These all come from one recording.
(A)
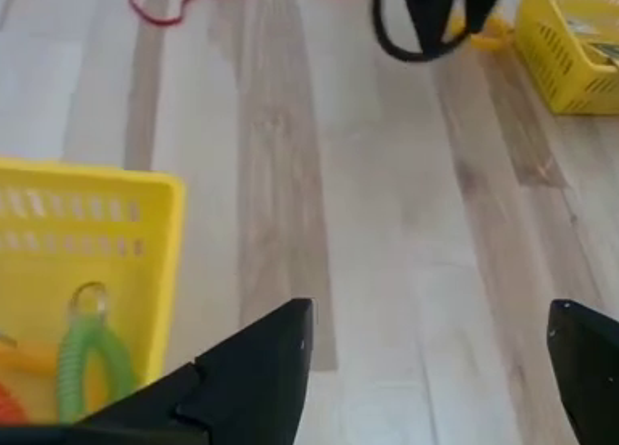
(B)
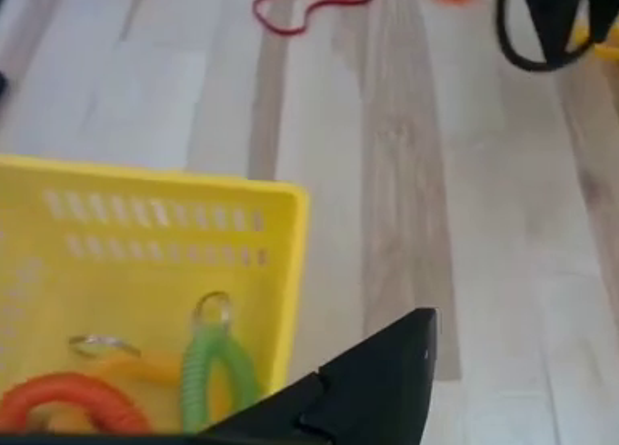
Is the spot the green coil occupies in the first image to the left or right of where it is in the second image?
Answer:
left
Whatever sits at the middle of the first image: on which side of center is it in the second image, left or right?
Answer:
right
